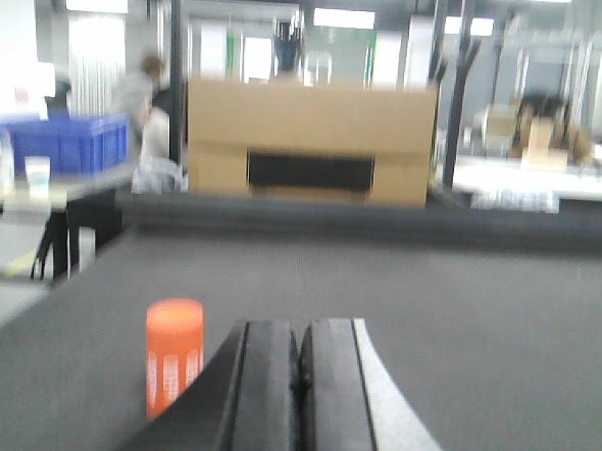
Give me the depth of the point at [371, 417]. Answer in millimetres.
Roughly 79 millimetres.
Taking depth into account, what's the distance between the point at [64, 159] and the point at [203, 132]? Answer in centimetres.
Roughly 75.9 centimetres.
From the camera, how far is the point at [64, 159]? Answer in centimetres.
Somewhere near 147.3 centimetres.
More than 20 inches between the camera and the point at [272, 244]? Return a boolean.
true
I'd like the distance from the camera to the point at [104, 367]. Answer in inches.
About 18.9 inches.
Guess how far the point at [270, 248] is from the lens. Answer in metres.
Roughly 0.880 metres.
